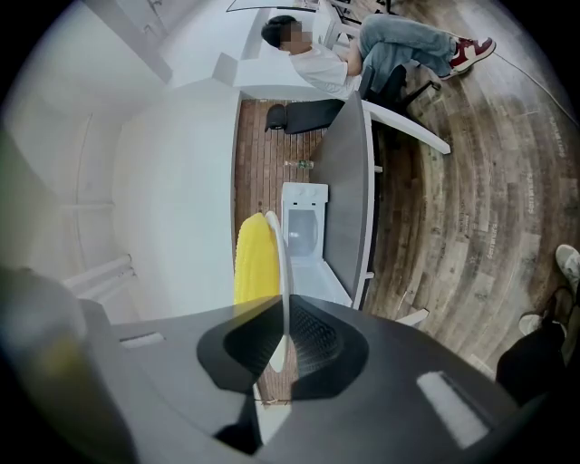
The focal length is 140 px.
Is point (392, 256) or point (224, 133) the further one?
point (392, 256)

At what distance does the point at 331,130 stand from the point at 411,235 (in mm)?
966

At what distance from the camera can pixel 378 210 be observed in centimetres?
124.0

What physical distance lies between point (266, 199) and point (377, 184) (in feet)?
3.655

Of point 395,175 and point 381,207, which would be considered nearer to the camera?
point 395,175

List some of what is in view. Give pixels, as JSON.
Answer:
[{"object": "corn", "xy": [256, 258]}, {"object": "plate", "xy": [284, 272]}]

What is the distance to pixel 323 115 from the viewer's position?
30.16 inches

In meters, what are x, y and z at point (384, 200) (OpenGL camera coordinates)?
(0.908, 0.293, -1.146)

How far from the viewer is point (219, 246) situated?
107.7 cm

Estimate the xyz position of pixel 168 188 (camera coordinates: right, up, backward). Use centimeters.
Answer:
(-109.6, 38.0, -95.6)

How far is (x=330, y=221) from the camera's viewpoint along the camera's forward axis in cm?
71.0

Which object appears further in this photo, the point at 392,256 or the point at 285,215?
the point at 392,256

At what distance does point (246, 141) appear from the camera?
1.077 metres

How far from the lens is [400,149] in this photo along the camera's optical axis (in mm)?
887

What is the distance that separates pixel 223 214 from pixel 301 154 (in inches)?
33.54

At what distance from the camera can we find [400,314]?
0.882 meters

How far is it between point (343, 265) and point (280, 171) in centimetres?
94.7

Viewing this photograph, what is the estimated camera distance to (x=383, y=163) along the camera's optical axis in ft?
3.613
